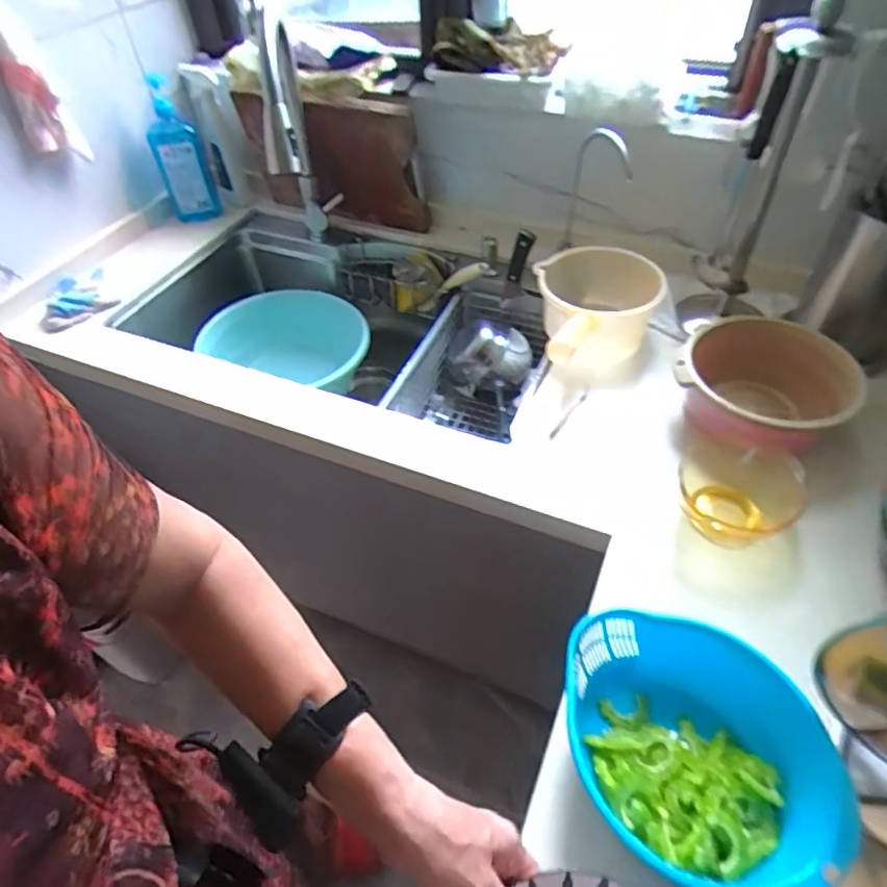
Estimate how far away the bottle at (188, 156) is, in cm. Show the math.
Endpoints: (147, 74), (204, 221)
Real size ≈ 30.9 cm
Size in pixels = √((204 − 147)² + (221 − 74)²) = 158 px
Focal length ≈ 590 px
Depth = focal length × real size ÷ size in pixels = 590 × 30.9 ÷ 158 = 115.4 cm
